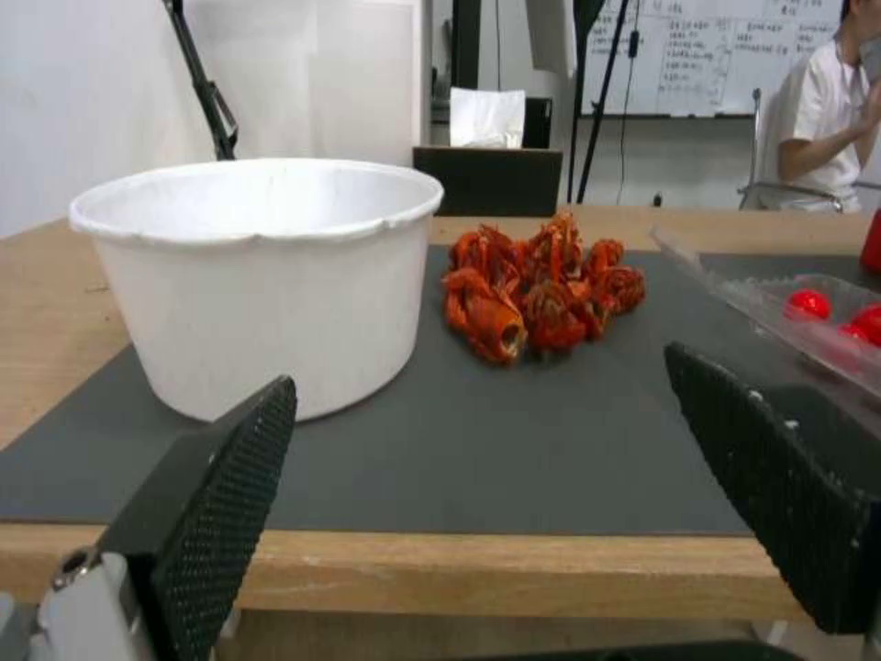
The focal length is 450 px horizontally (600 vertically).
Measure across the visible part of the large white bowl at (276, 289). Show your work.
True span ≈ 17.7 cm
Edges: (112, 289), (421, 289)
Span in pixels = 421 - 112 = 309 px
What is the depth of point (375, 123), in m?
0.74
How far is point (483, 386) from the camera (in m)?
0.30
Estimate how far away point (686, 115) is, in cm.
245.7
